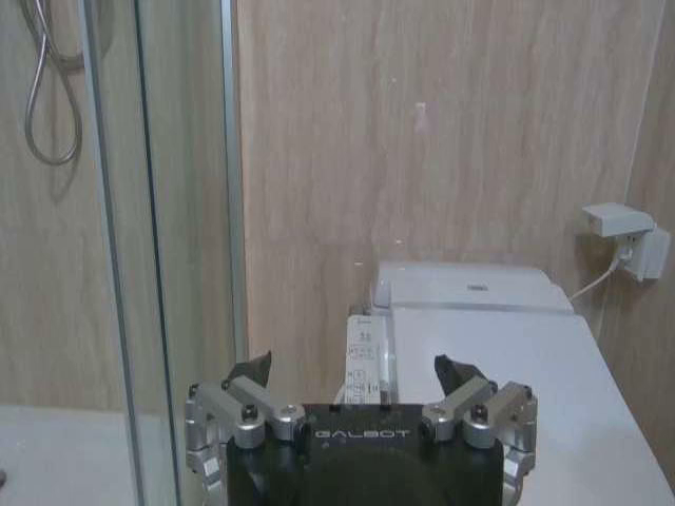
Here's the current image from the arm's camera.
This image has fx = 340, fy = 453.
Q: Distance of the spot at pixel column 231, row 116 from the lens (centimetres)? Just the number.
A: 88.0
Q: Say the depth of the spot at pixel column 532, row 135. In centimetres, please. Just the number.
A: 89.2
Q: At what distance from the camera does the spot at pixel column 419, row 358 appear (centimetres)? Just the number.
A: 61.1
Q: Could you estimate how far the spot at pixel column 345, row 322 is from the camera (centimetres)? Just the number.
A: 100.0
